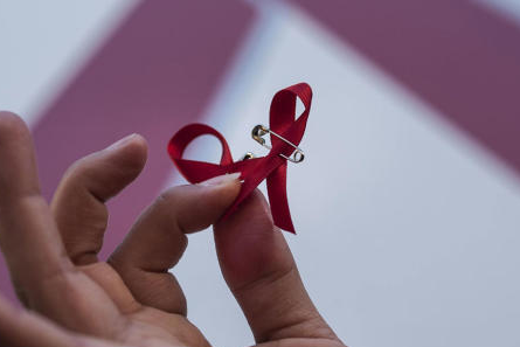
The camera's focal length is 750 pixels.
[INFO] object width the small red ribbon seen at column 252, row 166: 4.3 cm
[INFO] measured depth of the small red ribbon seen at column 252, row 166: 23.8 cm
